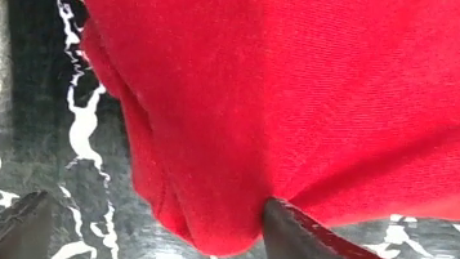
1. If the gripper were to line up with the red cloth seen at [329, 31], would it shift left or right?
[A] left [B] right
[B]
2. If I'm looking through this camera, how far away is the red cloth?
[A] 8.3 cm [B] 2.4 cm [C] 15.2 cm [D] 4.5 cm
[C]
